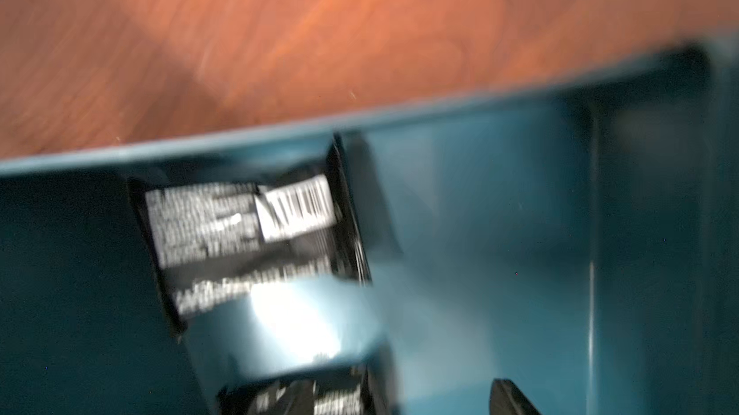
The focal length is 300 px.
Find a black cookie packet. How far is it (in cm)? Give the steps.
Position in the image: (229, 237)
Endpoints: (151, 258), (354, 214)
Size in the image = √((354 - 151)² + (258 - 214)²) = 208 px
Real size ≈ 6.8 cm
Depth = focal length × real size / size in the image = 300 × 6.8 / 208 = 9.8 cm
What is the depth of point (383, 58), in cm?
12.1
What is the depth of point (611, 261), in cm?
14.2
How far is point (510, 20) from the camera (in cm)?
12.5
